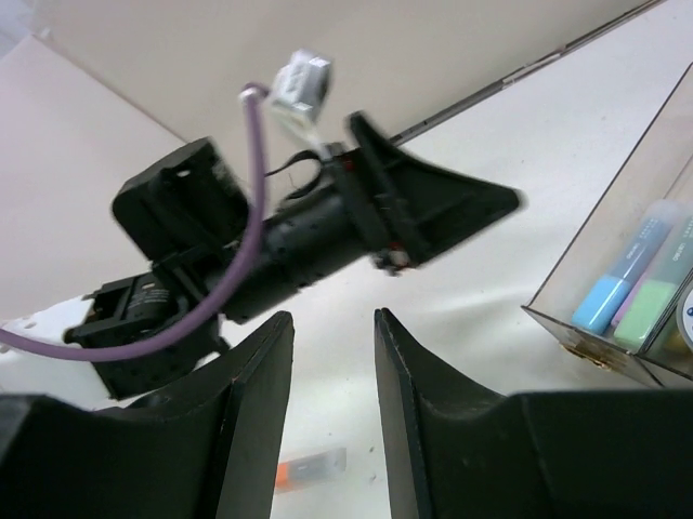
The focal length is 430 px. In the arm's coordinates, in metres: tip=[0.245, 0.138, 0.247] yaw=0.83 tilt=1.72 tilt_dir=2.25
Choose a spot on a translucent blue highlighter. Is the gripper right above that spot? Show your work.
Translucent blue highlighter: pixel (598, 308)
Where the gripper would land: (617, 509)
Offset right in the image ≈ 0.054 m, after correcting for the viewing angle (in raw pixels, the point is left of the landing spot)
Offset up in the image ≈ 0.112 m
Image right, in the arm's axes = (cos(yaw), sin(yaw)) = (cos(0.83), sin(0.83)) = (0.675, 0.738)
Image up, in the arm's axes = (-sin(yaw), cos(yaw)) = (-0.738, 0.675)
Move = offset right × image right + offset up × image up = 0.054 × (0.675, 0.738) + 0.112 × (-0.738, 0.675) = (-0.046, 0.115) m
New position = tip + move = (0.245, 0.138) + (-0.046, 0.115) = (0.199, 0.253) m
Distance to move = √((-0.046)² + 0.115²) = 0.124 m
Lined up (within 0.02 m)? 0.124 ≥ 0.02, so no
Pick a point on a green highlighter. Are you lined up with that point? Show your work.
Green highlighter: pixel (669, 267)
Where the gripper would land: (617, 509)
Offset right in the image ≈ 0.103 m
Offset up in the image ≈ 0.101 m
Image right, in the arm's axes = (cos(yaw), sin(yaw)) = (cos(0.83), sin(0.83)) = (0.675, 0.738)
Image up, in the arm's axes = (-sin(yaw), cos(yaw)) = (-0.738, 0.675)
Move = offset right × image right + offset up × image up = 0.103 × (0.675, 0.738) + 0.101 × (-0.738, 0.675) = (-0.005, 0.144) m
New position = tip + move = (0.245, 0.138) + (-0.005, 0.144) = (0.240, 0.282) m
Distance to move = √((-0.005)² + 0.144²) = 0.144 m
Lined up (within 0.02 m)? 0.144 ≥ 0.02, so no
